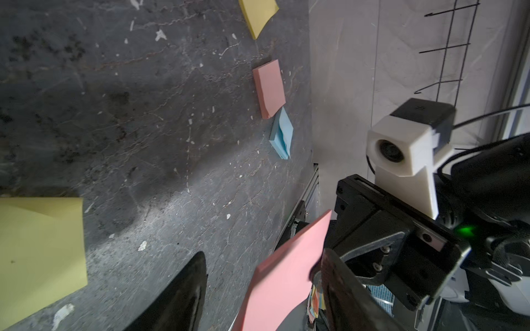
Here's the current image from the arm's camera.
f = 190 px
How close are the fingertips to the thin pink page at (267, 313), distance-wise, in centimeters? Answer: 3.3 cm
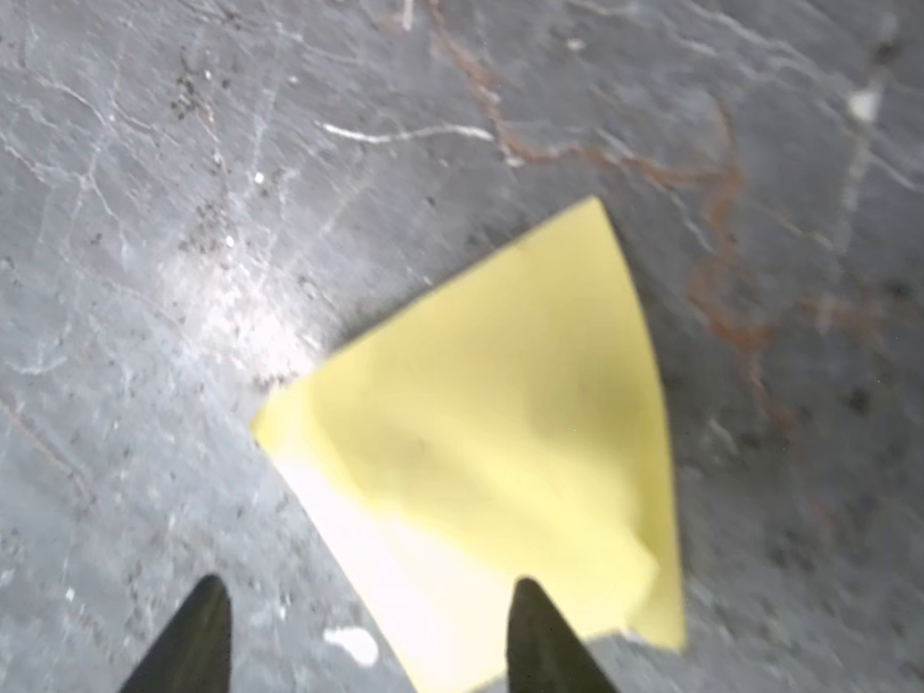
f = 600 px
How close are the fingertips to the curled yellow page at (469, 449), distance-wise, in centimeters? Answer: 3.4 cm
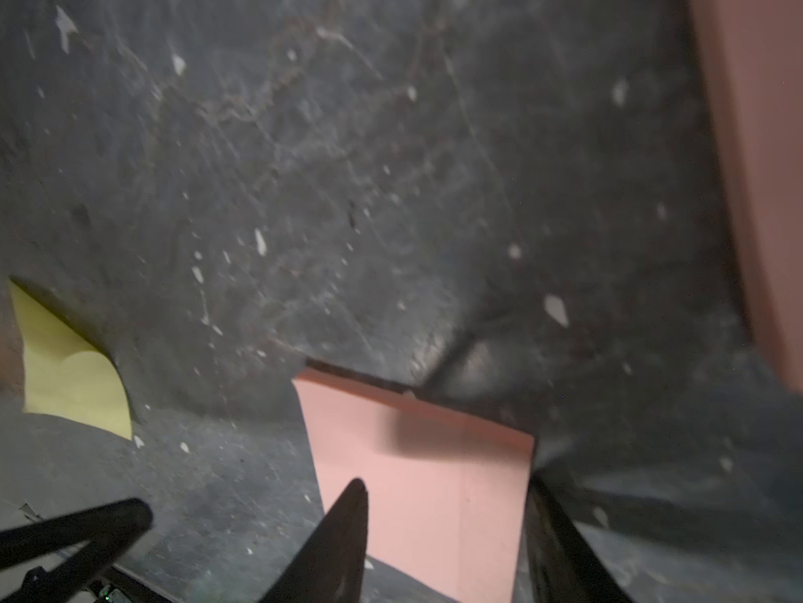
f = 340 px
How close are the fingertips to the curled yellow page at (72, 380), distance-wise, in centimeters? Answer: 21.9 cm
